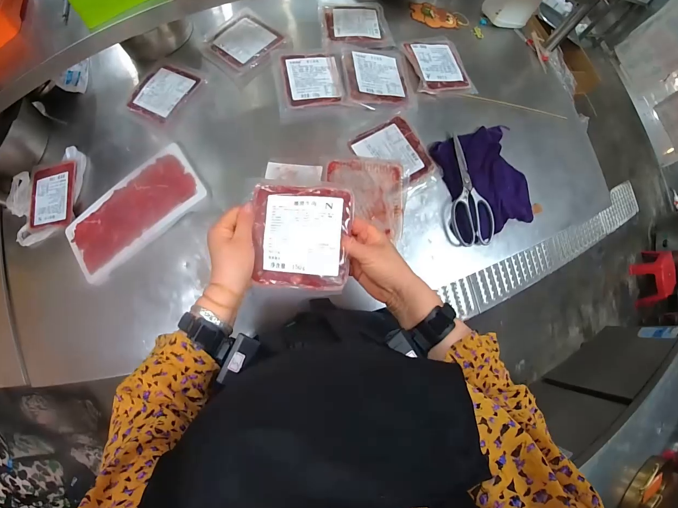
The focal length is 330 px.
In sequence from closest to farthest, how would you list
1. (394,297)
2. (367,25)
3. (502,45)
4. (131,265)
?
(394,297)
(131,265)
(367,25)
(502,45)

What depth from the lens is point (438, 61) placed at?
620 mm

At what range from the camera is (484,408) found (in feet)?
0.705

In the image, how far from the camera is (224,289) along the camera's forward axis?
14.87 inches

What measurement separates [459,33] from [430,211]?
50.0cm

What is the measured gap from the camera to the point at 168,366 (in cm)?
32.2

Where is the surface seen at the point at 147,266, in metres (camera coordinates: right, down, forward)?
(-0.323, 0.025, 0.499)

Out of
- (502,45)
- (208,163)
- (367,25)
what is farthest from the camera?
(502,45)

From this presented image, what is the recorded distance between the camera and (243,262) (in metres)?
0.398

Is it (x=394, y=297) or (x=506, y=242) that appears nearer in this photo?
(x=394, y=297)

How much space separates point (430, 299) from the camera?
15.65 inches

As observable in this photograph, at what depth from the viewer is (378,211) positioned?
0.574m

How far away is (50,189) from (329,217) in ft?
1.916

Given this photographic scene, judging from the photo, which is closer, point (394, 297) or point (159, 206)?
point (394, 297)

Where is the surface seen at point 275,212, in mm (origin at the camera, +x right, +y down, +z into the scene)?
(-82, -54, 425)

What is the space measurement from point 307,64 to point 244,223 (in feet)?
1.236

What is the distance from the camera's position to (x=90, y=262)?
1.571 feet

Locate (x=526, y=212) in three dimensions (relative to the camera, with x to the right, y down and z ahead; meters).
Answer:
(0.399, -0.081, 0.618)

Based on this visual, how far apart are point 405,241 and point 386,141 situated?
0.187 m

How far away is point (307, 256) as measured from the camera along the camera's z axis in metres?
0.419

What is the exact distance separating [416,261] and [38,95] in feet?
2.983

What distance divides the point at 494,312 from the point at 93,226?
1612mm
